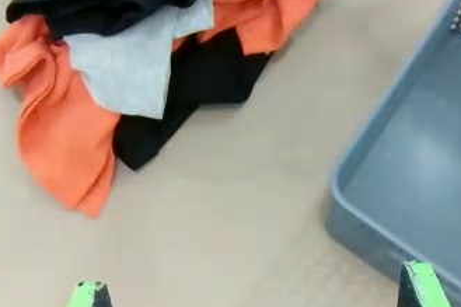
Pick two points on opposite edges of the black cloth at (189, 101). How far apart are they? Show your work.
Physical size ≈ 15.9 cm
Edge pixels: (136, 168), (238, 41)
Size in pixels = sqrt((238 - 136)^2 + (168 - 41)^2) = 163 px
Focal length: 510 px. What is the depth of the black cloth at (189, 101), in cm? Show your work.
Distance = focal length * physical size / size in pixels = 510 * 15.9 / 163 = 49.7 cm
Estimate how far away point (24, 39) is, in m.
0.470
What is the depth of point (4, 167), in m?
0.474
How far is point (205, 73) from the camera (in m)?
0.485
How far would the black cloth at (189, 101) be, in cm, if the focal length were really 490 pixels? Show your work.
Distance = focal length * physical size / size in pixels = 490 * 15.9 / 163 = 47.8 cm
